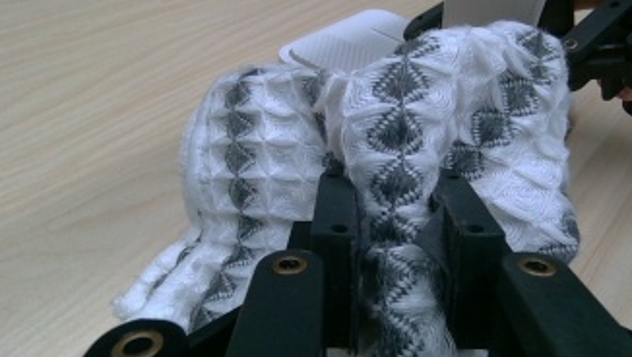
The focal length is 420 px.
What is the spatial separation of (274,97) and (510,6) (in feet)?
0.35

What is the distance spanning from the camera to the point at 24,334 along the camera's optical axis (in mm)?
162

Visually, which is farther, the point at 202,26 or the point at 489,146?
the point at 202,26

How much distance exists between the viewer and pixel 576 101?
279mm

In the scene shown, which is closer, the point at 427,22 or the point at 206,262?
the point at 206,262

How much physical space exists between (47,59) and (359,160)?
0.27 meters

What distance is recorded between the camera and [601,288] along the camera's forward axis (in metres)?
0.18

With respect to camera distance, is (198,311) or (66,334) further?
(66,334)

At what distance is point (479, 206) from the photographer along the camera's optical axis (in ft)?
0.26

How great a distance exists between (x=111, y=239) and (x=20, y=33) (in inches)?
7.99

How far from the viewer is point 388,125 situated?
0.09 m

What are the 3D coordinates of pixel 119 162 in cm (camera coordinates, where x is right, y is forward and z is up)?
(-10.0, 22.3, 0.8)

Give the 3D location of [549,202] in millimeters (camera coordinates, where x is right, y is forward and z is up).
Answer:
(53, 90, -5)

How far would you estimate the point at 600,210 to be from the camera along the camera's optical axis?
21.0cm

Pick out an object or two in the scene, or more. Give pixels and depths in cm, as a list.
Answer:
- cloth [400, 142]: 8.9 cm

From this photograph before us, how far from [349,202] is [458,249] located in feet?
0.08

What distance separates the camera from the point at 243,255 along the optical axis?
0.12m

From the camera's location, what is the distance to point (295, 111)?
0.391 feet
